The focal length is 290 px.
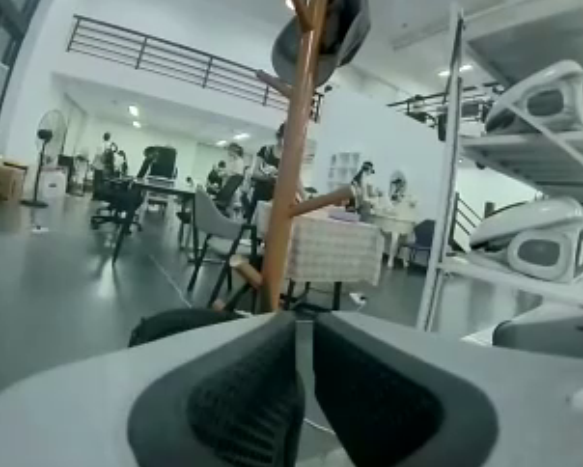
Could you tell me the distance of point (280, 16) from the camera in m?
5.465

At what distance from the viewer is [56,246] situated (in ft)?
7.893

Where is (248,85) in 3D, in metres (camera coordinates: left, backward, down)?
(0.997, -5.846, -3.237)

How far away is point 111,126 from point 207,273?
4.335 meters

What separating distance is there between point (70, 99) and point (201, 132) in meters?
2.741

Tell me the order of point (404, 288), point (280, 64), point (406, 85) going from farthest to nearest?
point (406, 85), point (404, 288), point (280, 64)

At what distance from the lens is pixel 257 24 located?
18.245 feet

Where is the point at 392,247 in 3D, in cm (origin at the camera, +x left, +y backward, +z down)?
(-150.2, -424.0, 24.5)

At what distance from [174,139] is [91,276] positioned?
14.180 feet

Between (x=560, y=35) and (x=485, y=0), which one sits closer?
(x=560, y=35)

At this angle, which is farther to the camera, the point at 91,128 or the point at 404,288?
the point at 91,128

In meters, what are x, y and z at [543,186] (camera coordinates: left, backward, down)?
(-1.418, -1.309, -0.205)

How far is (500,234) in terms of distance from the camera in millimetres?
786

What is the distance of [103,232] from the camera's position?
3182 mm

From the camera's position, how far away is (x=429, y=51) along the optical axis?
17.825 ft

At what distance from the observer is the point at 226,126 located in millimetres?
5953

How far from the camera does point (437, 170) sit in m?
4.288

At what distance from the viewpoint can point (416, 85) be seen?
19.194ft

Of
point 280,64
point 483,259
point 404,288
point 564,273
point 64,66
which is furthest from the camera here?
point 64,66

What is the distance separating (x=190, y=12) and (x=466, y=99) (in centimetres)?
625.7

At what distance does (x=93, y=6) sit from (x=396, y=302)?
274.63 inches

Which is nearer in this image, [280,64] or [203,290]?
[280,64]

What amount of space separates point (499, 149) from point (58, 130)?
17.321 ft
